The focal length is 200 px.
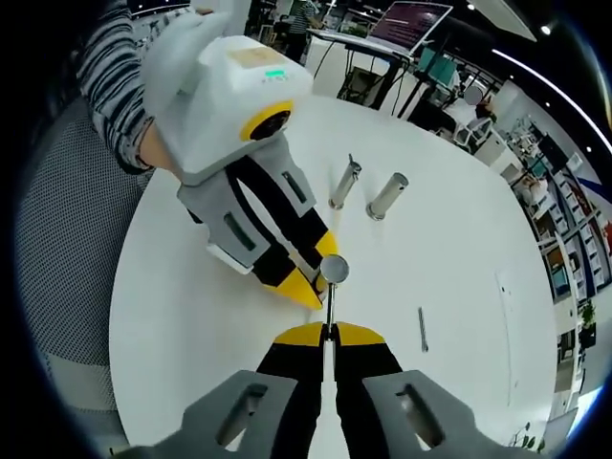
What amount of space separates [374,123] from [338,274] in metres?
0.39

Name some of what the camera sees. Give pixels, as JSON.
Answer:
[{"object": "cotter pin", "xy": [329, 307]}]

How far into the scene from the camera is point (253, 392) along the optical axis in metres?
0.05

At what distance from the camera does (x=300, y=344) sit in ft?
0.27

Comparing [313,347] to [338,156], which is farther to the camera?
[338,156]

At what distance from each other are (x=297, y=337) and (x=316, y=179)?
203 mm

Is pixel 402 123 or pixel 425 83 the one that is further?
pixel 425 83

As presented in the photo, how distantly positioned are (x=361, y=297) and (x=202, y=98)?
19.6 centimetres

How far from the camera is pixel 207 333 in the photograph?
0.447 ft

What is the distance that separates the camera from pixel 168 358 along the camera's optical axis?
11.2 cm

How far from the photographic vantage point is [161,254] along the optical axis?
15.5 cm

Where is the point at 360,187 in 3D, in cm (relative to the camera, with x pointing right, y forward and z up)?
(5.7, 26.5, 6.2)

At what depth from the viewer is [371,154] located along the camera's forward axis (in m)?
0.32

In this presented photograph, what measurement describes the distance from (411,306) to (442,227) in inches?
6.00

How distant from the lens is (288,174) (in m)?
0.14

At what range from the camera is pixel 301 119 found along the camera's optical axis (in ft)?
1.06

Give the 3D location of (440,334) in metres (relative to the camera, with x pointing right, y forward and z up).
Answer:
(0.146, 0.187, -0.120)
